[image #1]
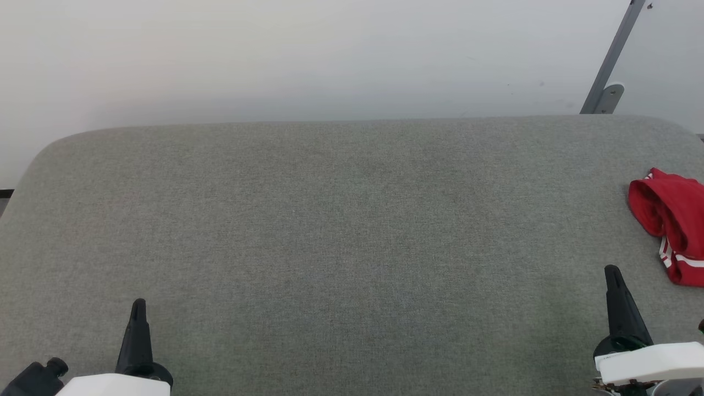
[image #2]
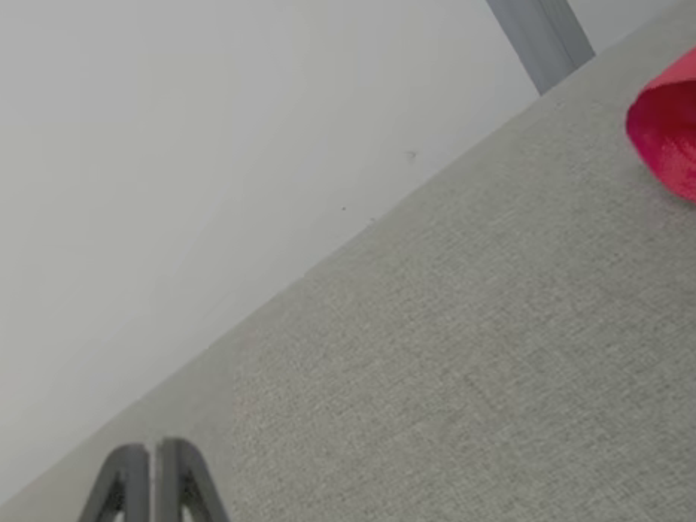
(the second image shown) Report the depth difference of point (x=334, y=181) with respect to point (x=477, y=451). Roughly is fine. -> Approx. 14 inches.
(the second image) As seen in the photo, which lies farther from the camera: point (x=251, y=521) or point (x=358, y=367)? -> Point (x=358, y=367).
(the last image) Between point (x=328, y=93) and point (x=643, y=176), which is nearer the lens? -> Point (x=643, y=176).
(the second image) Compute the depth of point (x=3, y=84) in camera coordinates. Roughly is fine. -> Approx. 20 inches.
